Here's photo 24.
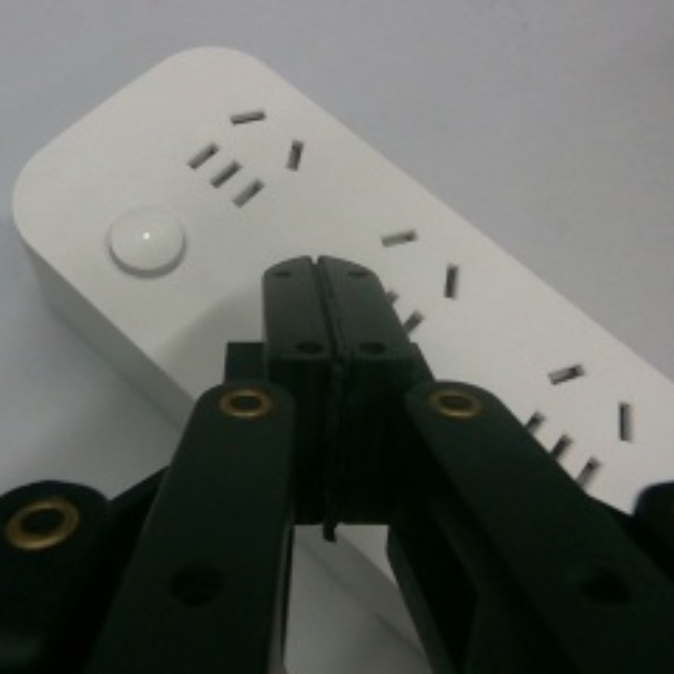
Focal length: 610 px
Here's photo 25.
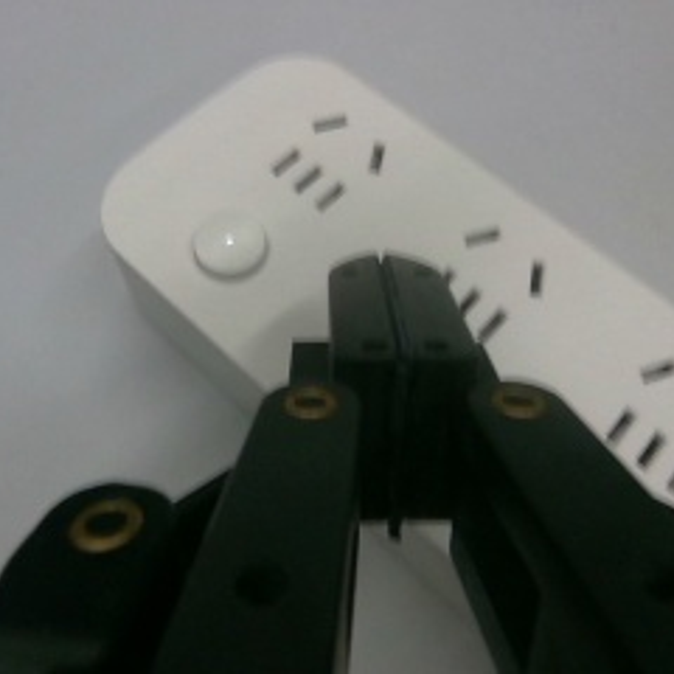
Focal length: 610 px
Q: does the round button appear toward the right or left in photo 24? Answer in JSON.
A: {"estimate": "left"}
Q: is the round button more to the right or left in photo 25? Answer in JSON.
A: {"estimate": "left"}
